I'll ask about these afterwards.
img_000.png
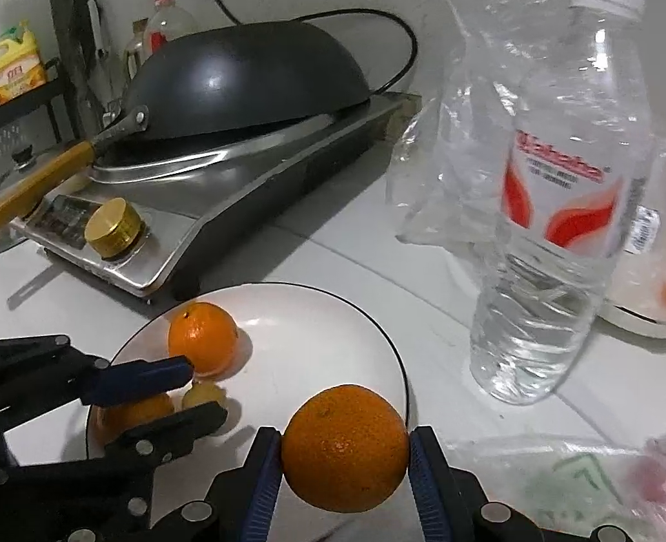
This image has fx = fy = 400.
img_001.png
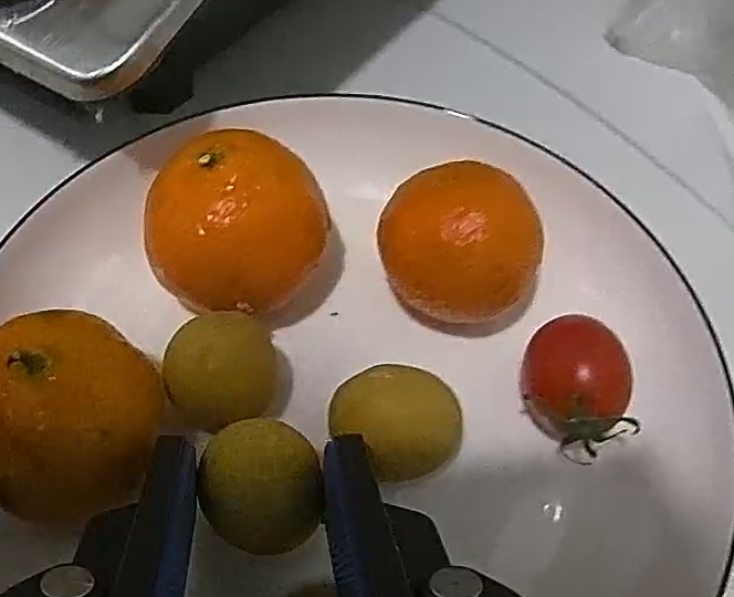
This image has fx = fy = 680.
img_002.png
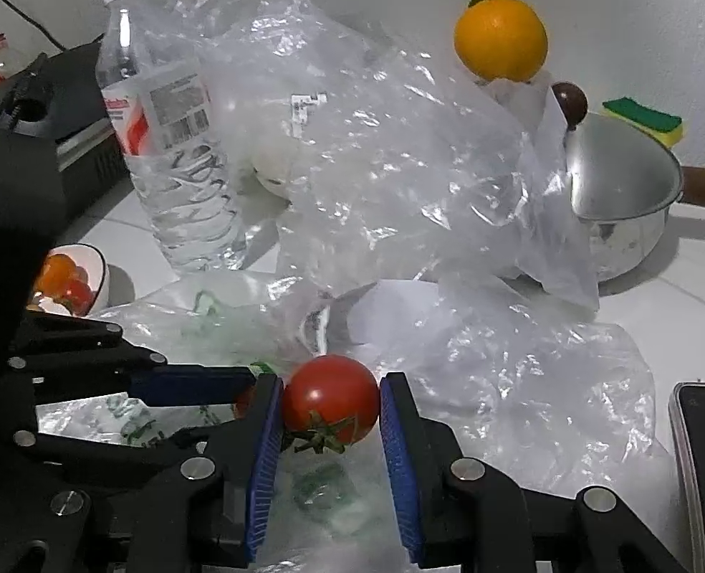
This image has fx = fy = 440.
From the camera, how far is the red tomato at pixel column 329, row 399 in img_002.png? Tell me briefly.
Estimated at 11.3 cm.
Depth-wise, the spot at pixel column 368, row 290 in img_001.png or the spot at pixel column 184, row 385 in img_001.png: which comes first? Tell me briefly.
The spot at pixel column 184, row 385 in img_001.png is closer to the camera.
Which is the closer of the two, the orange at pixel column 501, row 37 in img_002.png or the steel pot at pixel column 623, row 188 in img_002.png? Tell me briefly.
The steel pot is closer to the camera.
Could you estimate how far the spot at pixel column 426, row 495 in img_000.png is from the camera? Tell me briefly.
Roughly 8.5 cm from the viewpoint.
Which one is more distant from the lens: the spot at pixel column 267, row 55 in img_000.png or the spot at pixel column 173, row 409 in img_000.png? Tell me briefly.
The spot at pixel column 267, row 55 in img_000.png is further away.
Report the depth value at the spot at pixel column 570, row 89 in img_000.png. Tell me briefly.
12.0 cm or so.
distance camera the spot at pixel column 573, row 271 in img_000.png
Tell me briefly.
14.7 cm.
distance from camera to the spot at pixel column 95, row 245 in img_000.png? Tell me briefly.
I'd estimate 22.7 cm.
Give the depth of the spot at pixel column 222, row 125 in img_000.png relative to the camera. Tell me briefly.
About 33.7 cm from the camera.
